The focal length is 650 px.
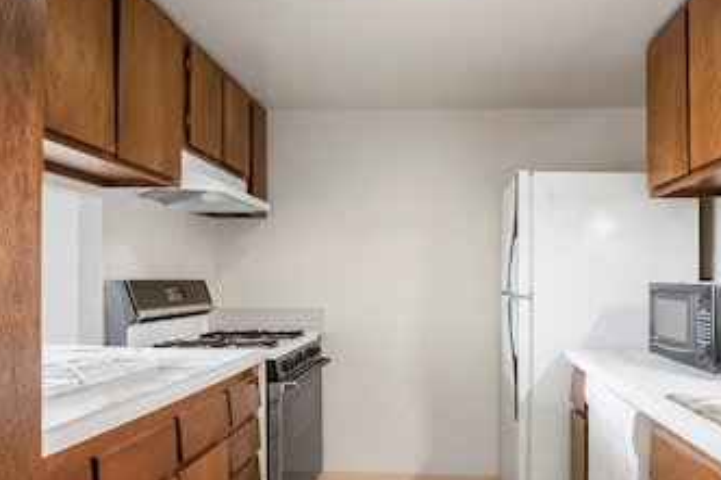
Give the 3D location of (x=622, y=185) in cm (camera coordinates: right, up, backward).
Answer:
(110, 21, -283)

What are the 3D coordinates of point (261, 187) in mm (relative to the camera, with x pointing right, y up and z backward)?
(-561, 276, -3709)

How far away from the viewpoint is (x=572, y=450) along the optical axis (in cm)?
265

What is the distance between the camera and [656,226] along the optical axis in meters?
2.80

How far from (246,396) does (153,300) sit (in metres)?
0.82

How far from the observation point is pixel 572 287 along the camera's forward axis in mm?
2805

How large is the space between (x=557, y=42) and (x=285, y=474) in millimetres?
2108

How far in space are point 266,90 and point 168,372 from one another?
6.44ft

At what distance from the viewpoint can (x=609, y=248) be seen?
282cm

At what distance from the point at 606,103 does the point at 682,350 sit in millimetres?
1881

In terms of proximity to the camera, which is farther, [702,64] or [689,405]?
[702,64]

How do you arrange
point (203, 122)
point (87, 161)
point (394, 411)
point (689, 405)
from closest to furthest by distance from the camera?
point (689, 405) → point (87, 161) → point (203, 122) → point (394, 411)

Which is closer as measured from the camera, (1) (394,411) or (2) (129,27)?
(2) (129,27)

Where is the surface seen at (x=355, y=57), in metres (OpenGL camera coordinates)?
(-0.03, 0.78, -2.97)

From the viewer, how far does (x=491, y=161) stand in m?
3.80

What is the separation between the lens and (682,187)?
98.3 inches

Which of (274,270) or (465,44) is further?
(274,270)

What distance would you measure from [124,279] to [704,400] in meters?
2.16

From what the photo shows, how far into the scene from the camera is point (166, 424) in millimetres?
1623

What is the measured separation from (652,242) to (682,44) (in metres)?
0.81

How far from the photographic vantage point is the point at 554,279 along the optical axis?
2812mm

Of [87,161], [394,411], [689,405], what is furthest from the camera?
[394,411]

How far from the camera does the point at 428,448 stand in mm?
3661
